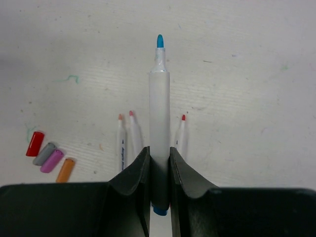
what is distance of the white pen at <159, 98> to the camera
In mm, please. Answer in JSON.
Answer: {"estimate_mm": 109}
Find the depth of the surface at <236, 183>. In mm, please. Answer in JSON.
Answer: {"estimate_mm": 232}
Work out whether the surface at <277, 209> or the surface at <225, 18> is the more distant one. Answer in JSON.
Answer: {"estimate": "surface at <225, 18>"}
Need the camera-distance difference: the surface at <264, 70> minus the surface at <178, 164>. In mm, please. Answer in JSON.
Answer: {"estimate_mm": 126}
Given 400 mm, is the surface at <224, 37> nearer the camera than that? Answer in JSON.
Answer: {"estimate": true}
